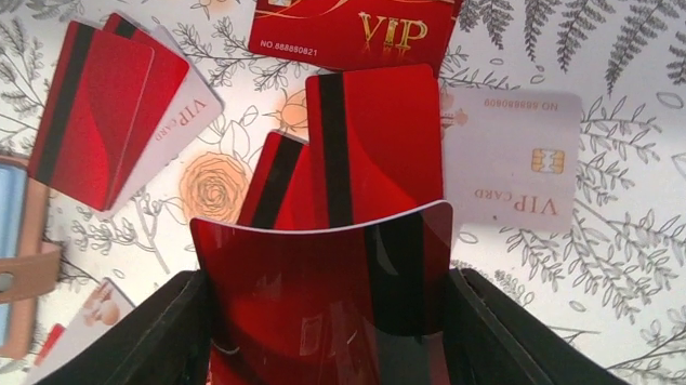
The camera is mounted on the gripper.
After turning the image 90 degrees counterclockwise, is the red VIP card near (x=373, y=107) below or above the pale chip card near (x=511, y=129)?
Below.
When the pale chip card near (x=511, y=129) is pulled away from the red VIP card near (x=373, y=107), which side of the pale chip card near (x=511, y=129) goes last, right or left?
Left.
